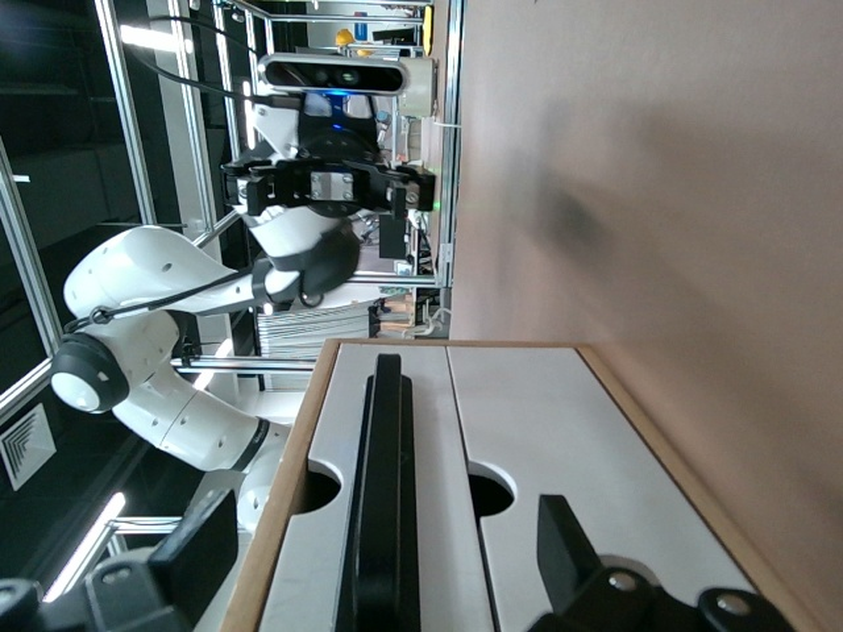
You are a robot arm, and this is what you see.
Query: What's the along-axis gap between the gripper tips and the handle at <382, 500>?
Options: 20 mm | 35 mm
Result: 20 mm
Query: Tell me the sideways distance I'd have to cover to line up with the handle at <382, 500>.
Result: Left by 4 mm.
